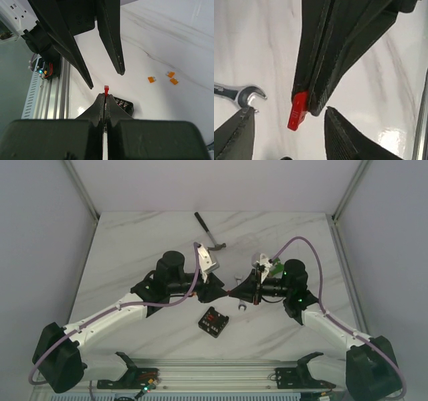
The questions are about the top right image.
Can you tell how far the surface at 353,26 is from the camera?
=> roughly 147 mm
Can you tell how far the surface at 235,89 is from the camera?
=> roughly 363 mm
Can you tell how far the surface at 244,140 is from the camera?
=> roughly 117 mm
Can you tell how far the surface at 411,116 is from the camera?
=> roughly 406 mm
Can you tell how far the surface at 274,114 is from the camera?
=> roughly 367 mm
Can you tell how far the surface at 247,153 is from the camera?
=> roughly 127 mm
